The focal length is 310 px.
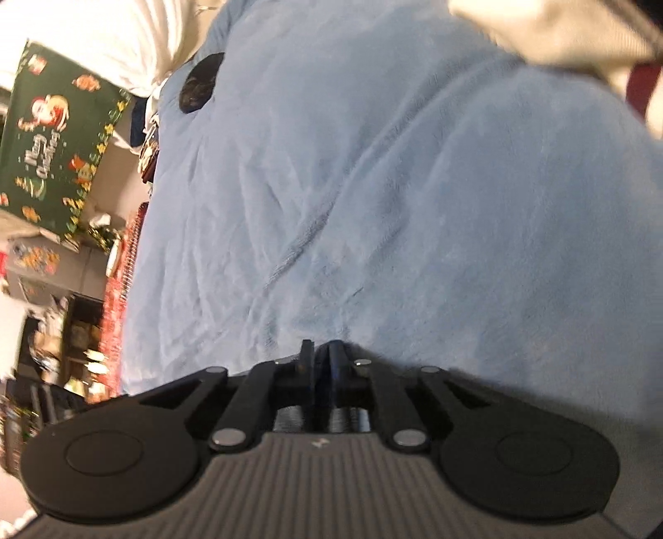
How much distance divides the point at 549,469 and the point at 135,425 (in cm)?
8.7

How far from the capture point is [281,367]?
0.098 meters

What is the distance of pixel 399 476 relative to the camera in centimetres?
4.6

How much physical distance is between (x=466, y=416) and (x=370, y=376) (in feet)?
0.116

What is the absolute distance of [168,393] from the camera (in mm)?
75

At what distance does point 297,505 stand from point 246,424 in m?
0.025

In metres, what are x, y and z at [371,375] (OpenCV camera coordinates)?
(0.016, 0.030, 0.092)

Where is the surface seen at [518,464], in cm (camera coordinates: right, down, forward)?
(3.8, 3.5, 4.2)

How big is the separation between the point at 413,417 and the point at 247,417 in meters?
0.038

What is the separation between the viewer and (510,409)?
60 mm

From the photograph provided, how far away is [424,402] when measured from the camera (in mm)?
80

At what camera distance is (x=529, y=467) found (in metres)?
0.040

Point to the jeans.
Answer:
(321, 361)

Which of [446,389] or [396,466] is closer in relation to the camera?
[396,466]

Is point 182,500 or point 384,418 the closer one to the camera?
point 182,500

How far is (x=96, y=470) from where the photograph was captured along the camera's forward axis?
3.8cm

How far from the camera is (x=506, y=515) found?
0.105 ft

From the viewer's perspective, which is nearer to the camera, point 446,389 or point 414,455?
point 414,455
